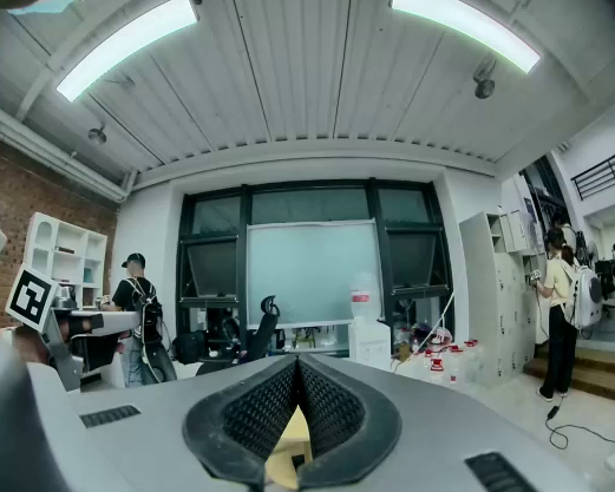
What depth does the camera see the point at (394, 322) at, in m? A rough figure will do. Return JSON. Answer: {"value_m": 2.26}
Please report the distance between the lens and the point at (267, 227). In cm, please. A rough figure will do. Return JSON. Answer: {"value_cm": 215}
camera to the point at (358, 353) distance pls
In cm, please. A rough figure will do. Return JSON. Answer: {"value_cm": 124}
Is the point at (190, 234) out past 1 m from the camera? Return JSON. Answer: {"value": true}
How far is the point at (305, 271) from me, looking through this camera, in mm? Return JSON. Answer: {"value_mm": 2030}
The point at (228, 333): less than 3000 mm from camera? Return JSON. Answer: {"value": true}
